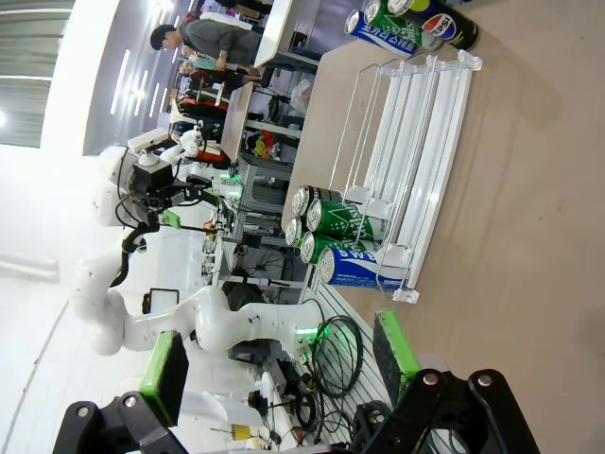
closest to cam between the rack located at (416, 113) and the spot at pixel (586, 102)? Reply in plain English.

The spot at pixel (586, 102), it seems.

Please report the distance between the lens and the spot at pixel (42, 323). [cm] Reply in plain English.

Around 291.6 centimeters.

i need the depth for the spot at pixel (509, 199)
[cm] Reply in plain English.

I'd say 36.3 centimeters.

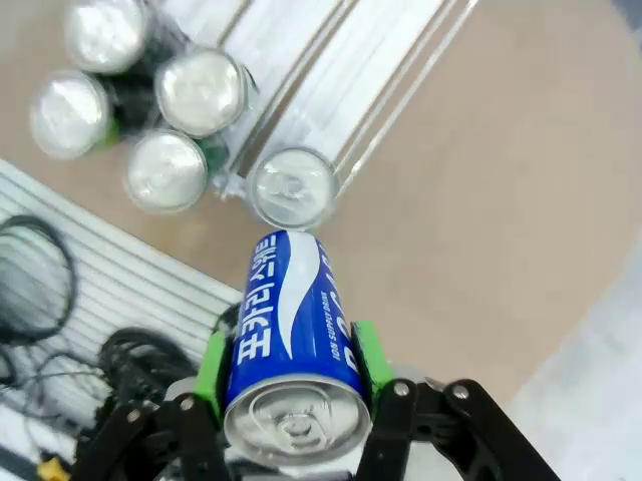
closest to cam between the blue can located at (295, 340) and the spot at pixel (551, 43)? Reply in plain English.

The blue can located at (295, 340), it seems.

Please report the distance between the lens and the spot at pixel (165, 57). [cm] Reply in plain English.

Around 20.5 centimeters.

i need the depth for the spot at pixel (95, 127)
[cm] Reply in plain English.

I'd say 17.7 centimeters.

